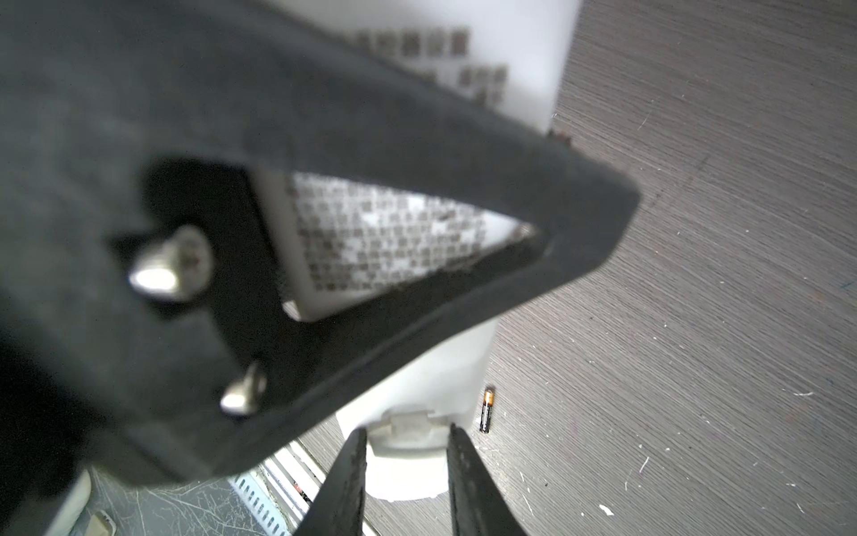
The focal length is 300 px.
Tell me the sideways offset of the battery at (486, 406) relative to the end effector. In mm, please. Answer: About 87 millimeters right.
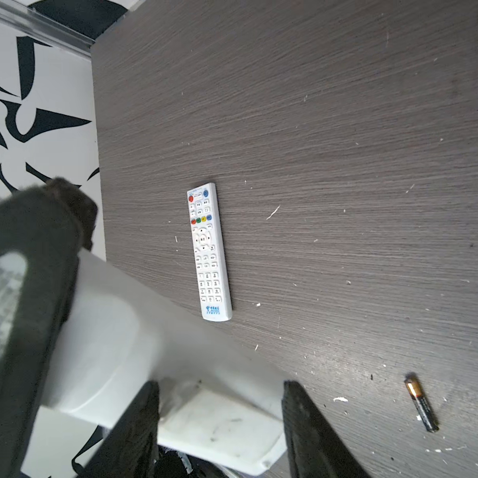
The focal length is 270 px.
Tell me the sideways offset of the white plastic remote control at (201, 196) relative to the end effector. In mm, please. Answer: About 27 millimeters left.
